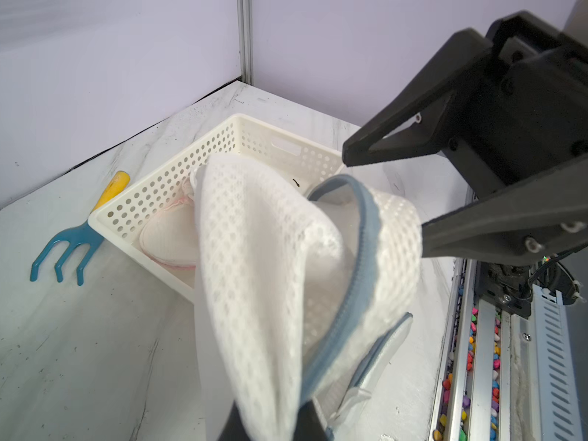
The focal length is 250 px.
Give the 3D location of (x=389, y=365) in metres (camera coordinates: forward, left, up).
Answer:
(0.330, -0.121, -0.175)

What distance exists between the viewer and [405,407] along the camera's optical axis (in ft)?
0.998

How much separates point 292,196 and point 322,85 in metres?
0.763

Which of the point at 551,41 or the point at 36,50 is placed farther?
the point at 36,50

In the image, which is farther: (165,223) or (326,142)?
(326,142)

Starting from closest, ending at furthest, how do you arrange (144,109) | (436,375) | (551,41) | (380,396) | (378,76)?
1. (551,41)
2. (380,396)
3. (436,375)
4. (144,109)
5. (378,76)

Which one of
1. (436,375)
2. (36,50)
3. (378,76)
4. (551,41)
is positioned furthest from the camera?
(378,76)

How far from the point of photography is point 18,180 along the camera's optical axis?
406 mm

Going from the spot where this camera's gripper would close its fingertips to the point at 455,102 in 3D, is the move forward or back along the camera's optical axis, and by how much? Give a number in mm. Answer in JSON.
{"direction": "forward", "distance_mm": 46}

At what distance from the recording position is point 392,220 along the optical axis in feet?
0.268

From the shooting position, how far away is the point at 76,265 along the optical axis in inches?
13.92

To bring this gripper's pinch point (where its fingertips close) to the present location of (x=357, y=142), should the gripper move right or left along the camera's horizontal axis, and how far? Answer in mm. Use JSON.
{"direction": "right", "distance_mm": 41}

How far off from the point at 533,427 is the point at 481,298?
0.149 m

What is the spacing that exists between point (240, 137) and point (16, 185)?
0.414m

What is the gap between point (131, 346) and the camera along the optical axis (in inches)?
11.87

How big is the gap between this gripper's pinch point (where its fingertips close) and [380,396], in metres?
0.280

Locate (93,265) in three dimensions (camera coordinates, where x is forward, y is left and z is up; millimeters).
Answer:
(358, 308, -65)

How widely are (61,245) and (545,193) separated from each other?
531 mm

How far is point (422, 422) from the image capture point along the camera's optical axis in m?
0.298

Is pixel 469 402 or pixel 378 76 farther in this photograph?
pixel 378 76

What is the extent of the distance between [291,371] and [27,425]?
381 mm

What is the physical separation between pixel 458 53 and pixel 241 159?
12.3 cm

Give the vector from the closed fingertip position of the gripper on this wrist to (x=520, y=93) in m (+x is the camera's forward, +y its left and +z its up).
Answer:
(0.027, -0.112, 0.105)

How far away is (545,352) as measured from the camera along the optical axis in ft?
1.198

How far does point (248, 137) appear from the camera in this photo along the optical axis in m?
0.528

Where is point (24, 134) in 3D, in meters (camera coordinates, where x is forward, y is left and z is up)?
(0.388, 0.460, 0.138)

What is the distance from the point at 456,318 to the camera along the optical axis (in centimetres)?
38.3
